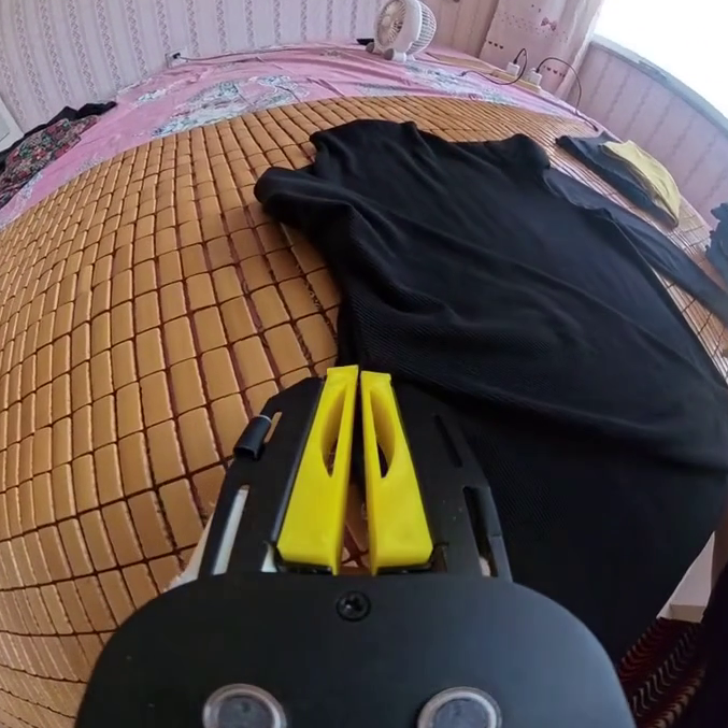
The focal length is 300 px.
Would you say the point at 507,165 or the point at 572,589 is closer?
the point at 572,589

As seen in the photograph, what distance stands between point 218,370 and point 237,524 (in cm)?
17.9

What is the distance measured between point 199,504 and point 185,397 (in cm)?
8.1

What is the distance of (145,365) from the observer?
0.703 feet

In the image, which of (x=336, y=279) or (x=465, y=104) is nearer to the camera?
(x=336, y=279)

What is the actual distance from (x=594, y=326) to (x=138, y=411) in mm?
436

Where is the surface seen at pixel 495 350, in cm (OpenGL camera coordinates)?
(11.1, 1.2, -24.2)

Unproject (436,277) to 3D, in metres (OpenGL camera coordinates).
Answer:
(0.068, 0.081, -0.275)

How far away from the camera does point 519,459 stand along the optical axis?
20.1cm

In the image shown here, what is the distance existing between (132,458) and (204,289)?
159 mm

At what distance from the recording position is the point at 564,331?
0.260 meters

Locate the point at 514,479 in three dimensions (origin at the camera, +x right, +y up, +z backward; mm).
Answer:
(110, -83, -195)

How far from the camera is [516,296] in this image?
10.81 inches

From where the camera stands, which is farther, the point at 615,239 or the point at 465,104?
the point at 465,104

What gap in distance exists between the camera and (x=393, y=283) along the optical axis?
25.4cm

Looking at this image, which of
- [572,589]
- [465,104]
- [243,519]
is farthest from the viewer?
[465,104]

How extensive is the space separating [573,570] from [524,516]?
6.7 cm

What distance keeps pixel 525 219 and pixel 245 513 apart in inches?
16.97

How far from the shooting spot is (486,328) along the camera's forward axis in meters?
0.252

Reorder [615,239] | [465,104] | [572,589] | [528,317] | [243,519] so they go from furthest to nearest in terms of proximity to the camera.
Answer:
[465,104] → [615,239] → [528,317] → [572,589] → [243,519]

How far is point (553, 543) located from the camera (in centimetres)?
17.3

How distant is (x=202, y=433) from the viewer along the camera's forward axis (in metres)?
0.194

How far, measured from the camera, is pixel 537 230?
1.089 ft
